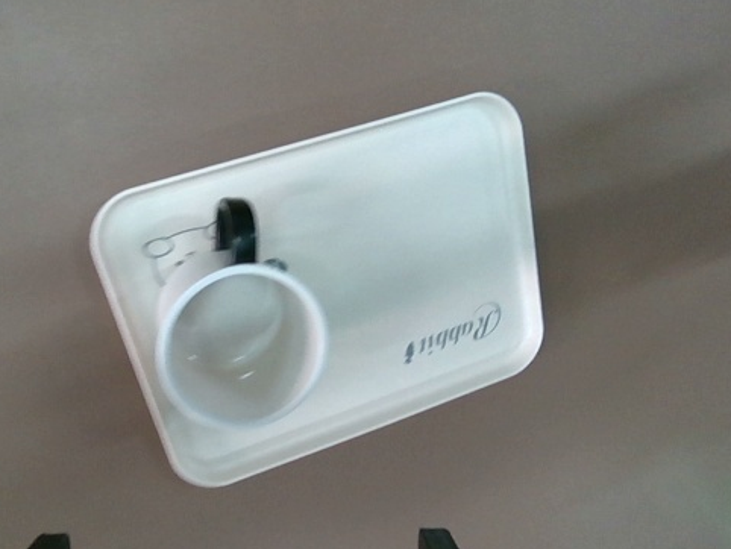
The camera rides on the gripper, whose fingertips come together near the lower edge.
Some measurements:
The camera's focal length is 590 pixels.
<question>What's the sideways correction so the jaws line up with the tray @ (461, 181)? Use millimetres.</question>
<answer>Right: 138 mm</answer>
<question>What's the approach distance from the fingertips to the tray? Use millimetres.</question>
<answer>276 mm</answer>
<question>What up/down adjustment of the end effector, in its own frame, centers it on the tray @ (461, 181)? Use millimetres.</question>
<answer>Up: 141 mm</answer>
